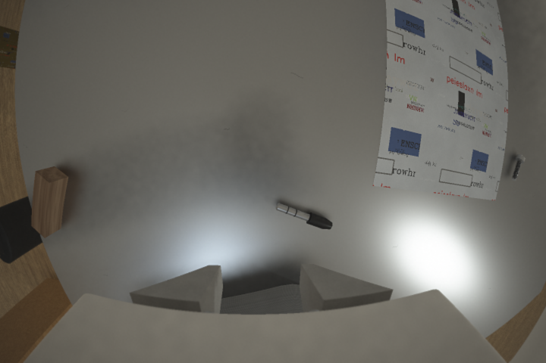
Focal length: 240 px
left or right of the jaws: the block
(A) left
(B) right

A

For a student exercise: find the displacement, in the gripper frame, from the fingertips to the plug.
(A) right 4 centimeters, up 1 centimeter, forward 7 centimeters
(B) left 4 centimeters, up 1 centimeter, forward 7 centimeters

A

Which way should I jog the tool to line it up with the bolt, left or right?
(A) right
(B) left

A

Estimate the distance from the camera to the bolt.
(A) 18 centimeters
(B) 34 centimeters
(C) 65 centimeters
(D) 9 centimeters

A

